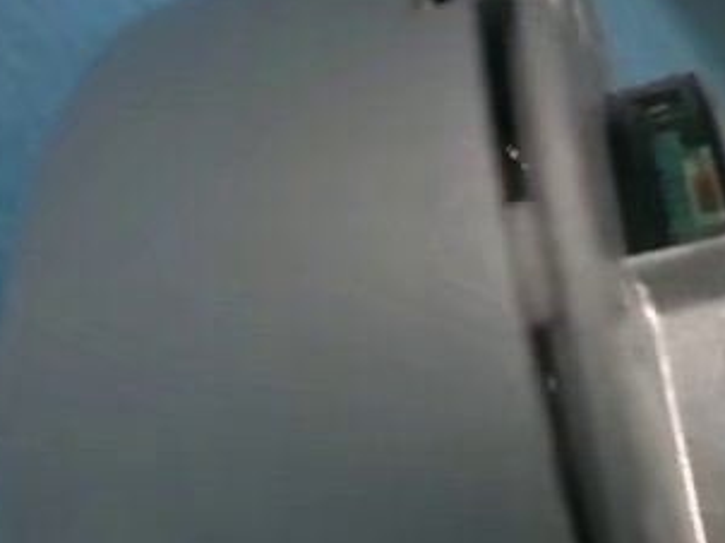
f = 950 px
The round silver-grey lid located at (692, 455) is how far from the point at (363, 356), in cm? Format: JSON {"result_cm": 2.2}
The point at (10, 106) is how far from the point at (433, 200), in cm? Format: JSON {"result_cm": 8.4}
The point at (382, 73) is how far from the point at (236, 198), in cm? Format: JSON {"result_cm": 1.4}
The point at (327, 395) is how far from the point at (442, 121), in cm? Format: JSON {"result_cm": 2.0}
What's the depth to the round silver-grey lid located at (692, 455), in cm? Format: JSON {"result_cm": 5.8}
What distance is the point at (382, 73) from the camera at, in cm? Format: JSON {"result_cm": 6.9}
